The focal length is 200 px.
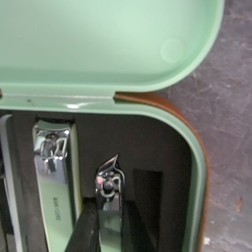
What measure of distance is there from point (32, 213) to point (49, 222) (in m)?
0.01

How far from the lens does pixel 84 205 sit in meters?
0.09

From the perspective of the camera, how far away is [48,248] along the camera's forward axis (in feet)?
0.36

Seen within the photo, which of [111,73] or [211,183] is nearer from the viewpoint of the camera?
[111,73]

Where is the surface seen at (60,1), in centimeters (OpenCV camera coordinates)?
(-2.5, -4.4, 6.8)

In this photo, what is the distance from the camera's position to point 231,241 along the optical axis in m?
0.11

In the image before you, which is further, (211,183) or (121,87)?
(211,183)

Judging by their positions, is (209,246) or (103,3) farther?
(209,246)

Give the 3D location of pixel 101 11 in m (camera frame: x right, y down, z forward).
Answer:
(-0.009, -0.040, 0.069)

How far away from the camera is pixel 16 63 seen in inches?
2.95

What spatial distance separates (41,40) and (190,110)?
6.8 centimetres

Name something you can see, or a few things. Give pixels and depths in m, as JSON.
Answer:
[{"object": "large clipper", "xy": [55, 176], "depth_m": 0.088}, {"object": "open case", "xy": [196, 176], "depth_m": 0.084}, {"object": "black insert", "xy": [154, 145], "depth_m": 0.088}]

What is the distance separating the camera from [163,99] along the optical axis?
0.273 feet

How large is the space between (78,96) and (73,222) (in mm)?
58

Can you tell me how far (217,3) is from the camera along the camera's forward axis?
6.6 cm

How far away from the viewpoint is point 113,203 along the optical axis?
0.09 m

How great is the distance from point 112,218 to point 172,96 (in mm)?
58

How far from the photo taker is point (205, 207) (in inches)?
3.47
